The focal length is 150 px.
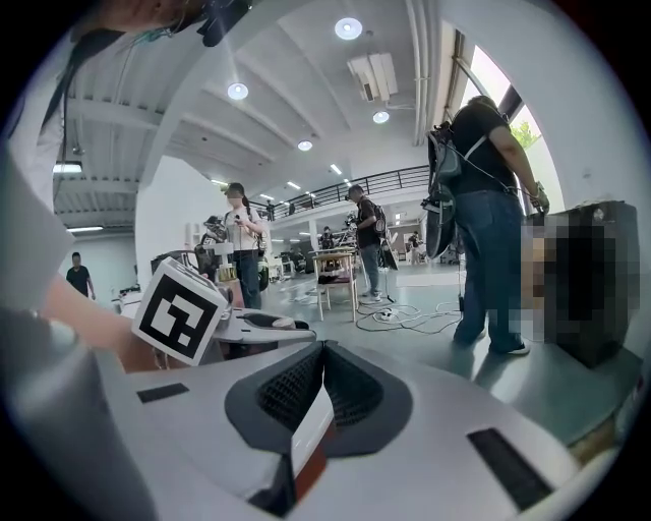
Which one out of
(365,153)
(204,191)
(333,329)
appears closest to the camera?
(333,329)

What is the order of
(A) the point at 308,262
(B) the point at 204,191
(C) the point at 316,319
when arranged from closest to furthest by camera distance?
(C) the point at 316,319
(A) the point at 308,262
(B) the point at 204,191

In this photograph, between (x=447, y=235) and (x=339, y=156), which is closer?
(x=447, y=235)

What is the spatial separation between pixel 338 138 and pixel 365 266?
22.157 feet

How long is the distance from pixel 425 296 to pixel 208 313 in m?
2.356

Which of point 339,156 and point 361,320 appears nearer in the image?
point 361,320

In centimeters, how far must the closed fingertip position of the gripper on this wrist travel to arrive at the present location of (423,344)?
120.4

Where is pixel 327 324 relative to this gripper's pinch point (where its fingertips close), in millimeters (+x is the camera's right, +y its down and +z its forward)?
(16, 591, 1466)

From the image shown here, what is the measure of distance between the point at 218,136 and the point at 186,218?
4192 mm

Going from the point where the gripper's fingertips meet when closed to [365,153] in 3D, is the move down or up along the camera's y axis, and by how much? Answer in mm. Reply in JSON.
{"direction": "up", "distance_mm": 4923}

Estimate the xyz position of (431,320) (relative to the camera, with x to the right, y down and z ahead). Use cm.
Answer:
(99.2, 52.8, 122.6)

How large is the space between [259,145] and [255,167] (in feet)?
4.781

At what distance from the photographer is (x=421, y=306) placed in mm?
1579

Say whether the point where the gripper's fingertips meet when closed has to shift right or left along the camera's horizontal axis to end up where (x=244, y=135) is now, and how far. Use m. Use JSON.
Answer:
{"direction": "left", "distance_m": 3.282}

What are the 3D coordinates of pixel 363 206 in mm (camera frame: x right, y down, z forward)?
(493, -762, 1913)

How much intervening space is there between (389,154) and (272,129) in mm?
4878

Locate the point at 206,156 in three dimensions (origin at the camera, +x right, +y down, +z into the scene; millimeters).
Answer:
(-5171, -4680, 4823)

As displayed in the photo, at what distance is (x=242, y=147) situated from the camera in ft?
16.909

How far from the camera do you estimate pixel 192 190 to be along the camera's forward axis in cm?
297.4

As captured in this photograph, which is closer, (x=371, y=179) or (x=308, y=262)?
(x=308, y=262)

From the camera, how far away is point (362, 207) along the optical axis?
1.924 metres

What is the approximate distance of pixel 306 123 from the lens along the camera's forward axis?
4.828 meters

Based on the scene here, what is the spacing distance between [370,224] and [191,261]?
2.955m

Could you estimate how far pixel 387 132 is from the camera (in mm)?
5182

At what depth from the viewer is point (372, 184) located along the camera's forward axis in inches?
230.02

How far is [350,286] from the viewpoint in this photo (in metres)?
1.480

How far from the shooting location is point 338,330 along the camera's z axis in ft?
4.633
